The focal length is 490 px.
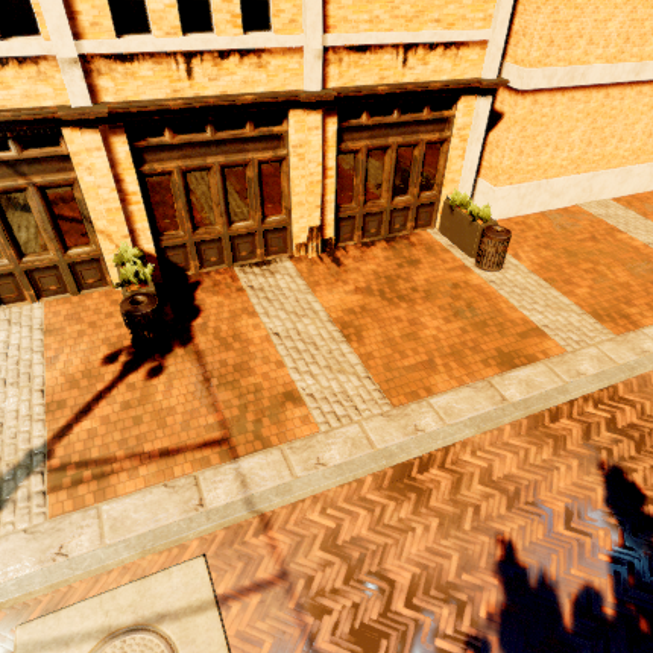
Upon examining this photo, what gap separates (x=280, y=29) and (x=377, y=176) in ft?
12.0

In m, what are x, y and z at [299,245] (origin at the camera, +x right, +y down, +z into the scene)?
(-0.57, -1.78, 11.33)

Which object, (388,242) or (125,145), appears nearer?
(125,145)

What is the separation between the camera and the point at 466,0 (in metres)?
9.70

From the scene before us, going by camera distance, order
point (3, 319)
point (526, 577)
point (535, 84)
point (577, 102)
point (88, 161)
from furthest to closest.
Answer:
point (577, 102)
point (535, 84)
point (3, 319)
point (88, 161)
point (526, 577)

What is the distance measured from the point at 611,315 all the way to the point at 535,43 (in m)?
6.04

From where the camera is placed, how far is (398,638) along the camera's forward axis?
512 centimetres

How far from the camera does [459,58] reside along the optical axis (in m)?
10.3

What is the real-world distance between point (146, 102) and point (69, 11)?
1421 mm

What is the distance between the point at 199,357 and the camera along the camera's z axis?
28.4 ft

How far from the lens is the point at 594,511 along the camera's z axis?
6.39 m

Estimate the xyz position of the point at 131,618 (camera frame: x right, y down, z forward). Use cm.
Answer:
(-219, 331, 530)

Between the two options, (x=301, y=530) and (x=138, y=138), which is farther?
(x=138, y=138)

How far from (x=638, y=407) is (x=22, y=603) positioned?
9331 mm

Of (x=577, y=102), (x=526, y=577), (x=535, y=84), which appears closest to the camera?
(x=526, y=577)

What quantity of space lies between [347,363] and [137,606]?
4.76m

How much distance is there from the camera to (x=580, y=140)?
42.3 ft

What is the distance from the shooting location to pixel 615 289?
1064 centimetres

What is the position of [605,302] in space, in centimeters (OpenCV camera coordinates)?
(599, -46, 1020)

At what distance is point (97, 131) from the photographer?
844 centimetres

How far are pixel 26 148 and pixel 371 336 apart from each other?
6.53 meters

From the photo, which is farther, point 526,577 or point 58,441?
point 58,441

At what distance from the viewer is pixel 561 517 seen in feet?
20.7
